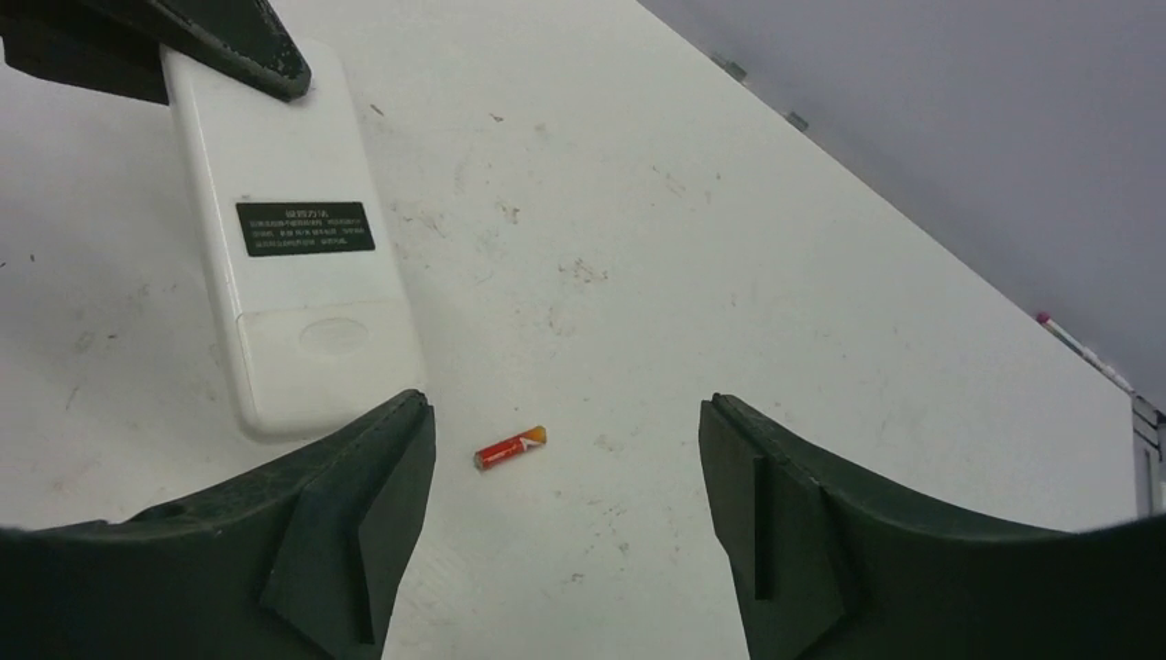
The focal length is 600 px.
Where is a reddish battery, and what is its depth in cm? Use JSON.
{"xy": [510, 448], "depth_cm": 33.7}
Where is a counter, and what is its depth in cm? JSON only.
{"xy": [770, 248], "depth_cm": 52.4}
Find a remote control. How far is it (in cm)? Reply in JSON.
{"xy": [297, 275], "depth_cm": 17.3}
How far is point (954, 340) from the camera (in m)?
0.558
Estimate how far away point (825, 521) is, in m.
0.080
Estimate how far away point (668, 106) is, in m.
0.572
